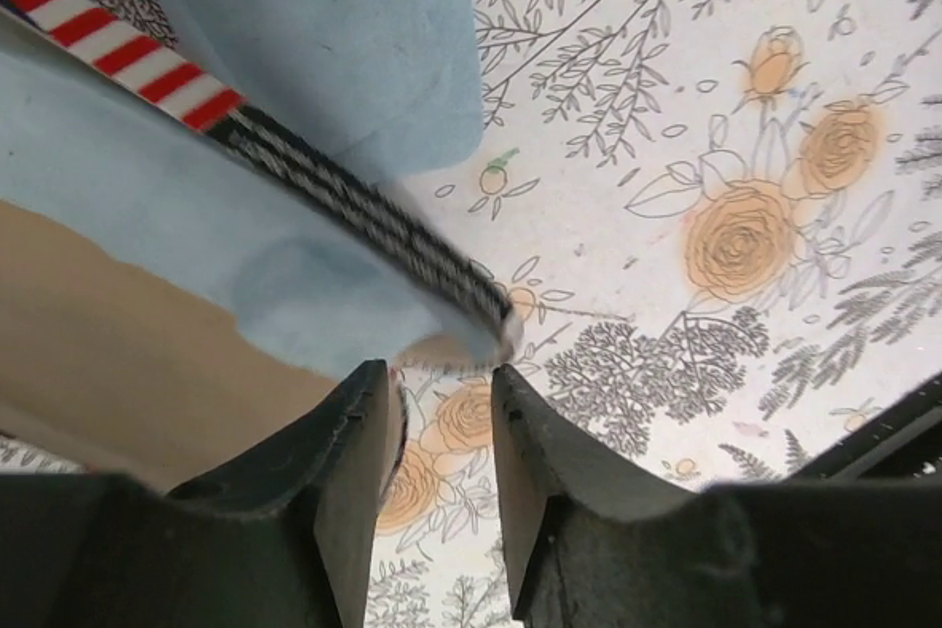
(1) can u tell if the light blue cloth located at (26, 153) is left or right of gripper
Solution: left
(2) What's the along-axis gap between the gripper tips and the light blue cloth located at (26, 153)? In centimetres, please.
Solution: 4.3 cm
